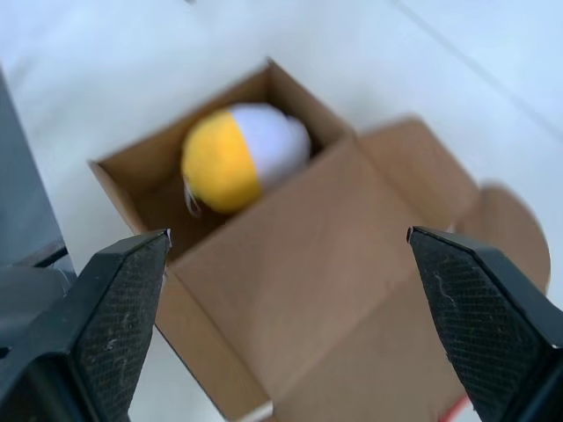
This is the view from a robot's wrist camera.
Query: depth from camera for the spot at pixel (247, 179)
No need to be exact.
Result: 9 in.
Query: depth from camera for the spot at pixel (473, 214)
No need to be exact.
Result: 8 in.
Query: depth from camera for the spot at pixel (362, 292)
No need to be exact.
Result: 8 in.
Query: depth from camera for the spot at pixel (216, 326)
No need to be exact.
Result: 7 in.
